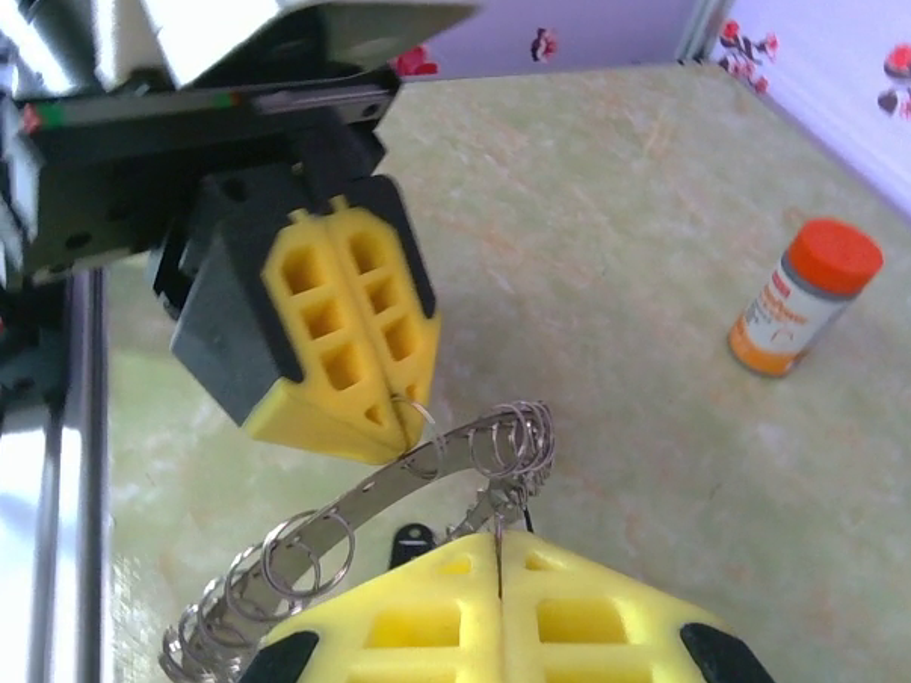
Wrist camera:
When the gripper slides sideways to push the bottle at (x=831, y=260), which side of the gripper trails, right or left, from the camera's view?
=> left
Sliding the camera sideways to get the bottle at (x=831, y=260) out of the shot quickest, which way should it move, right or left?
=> left
